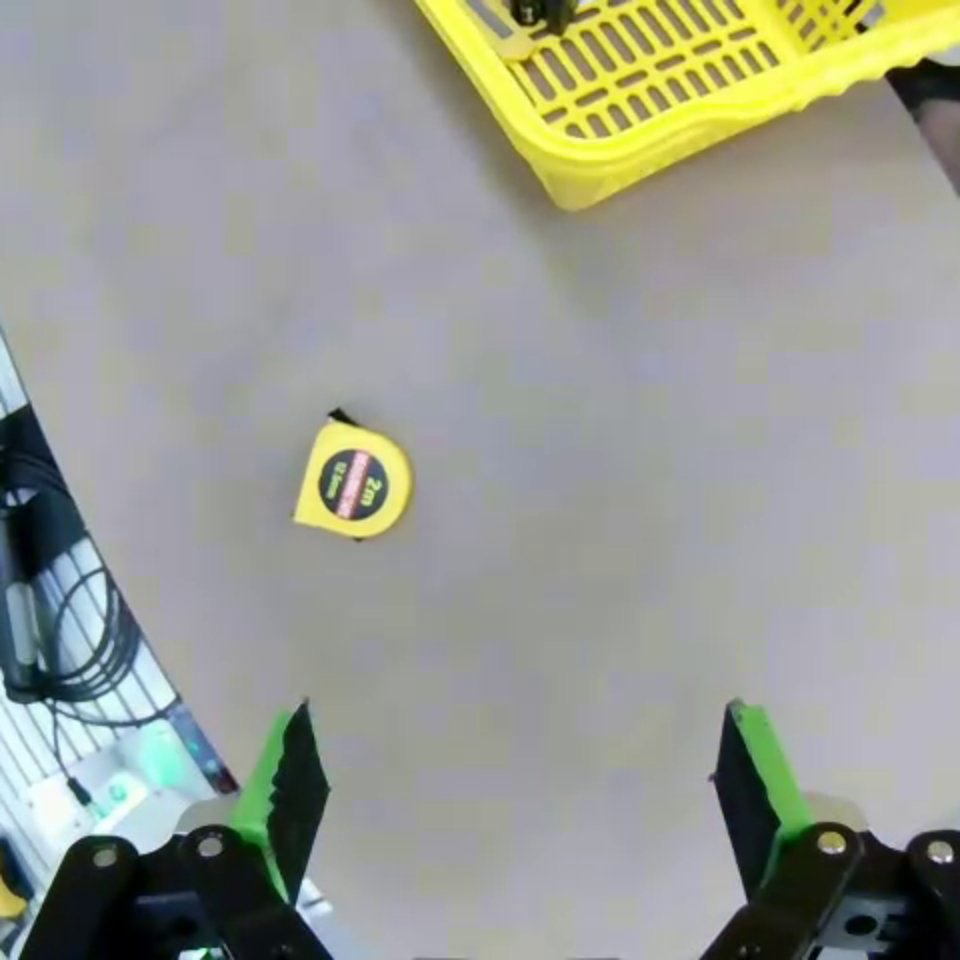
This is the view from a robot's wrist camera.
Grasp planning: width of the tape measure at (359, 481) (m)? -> 0.057 m
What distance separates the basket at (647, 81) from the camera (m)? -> 0.373 m
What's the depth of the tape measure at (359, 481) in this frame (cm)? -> 38.7 cm
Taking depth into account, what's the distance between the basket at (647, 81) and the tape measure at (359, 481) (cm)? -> 28.6 cm
